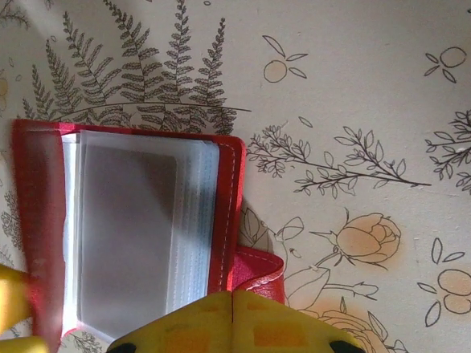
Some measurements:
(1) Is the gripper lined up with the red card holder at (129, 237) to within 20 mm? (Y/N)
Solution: N.
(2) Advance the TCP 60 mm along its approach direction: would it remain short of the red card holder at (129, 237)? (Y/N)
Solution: N.
